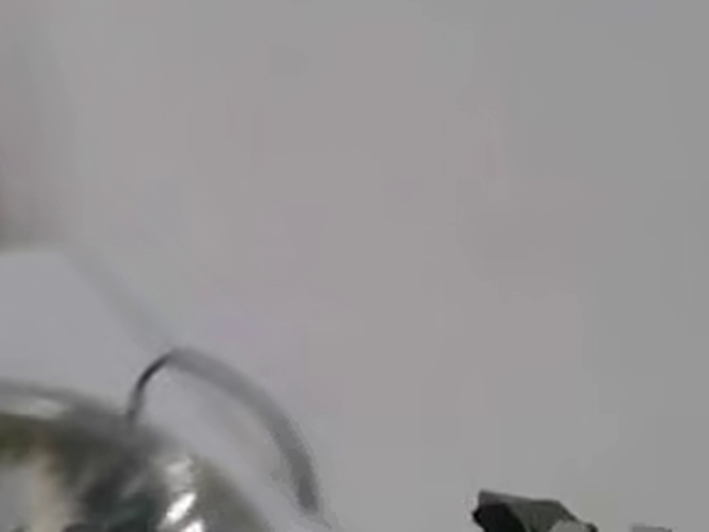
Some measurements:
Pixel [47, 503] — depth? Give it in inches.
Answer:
15.2 in
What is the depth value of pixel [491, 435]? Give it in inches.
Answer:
18.7 in
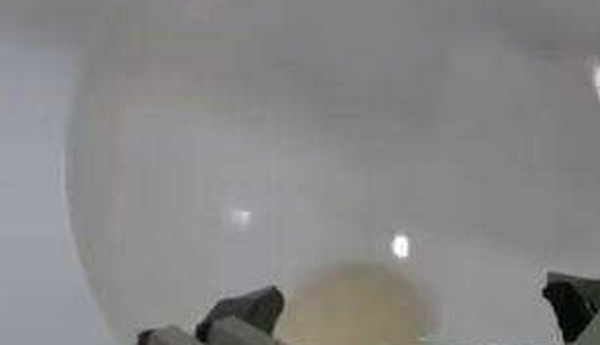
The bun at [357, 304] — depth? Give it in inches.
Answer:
13.7 in
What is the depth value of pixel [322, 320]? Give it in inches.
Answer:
13.7 in
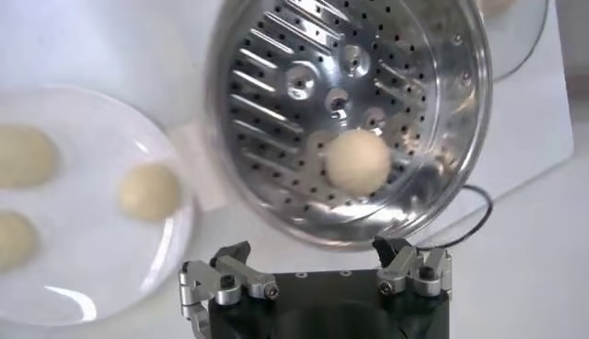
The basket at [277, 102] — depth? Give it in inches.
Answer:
13.1 in
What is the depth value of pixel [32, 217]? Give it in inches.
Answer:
16.0 in
